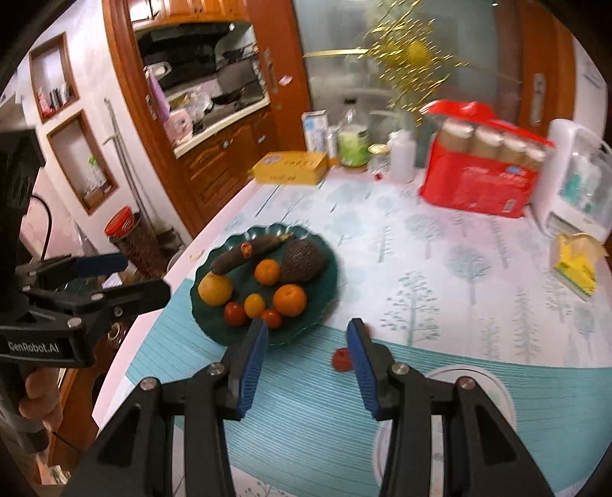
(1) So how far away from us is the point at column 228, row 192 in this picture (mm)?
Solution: 1508
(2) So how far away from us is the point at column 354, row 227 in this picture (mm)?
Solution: 433
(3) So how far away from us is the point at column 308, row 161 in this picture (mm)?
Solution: 546
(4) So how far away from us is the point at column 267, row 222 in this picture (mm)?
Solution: 481
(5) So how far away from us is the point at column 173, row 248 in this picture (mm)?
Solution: 1335
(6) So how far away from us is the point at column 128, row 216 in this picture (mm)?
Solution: 960
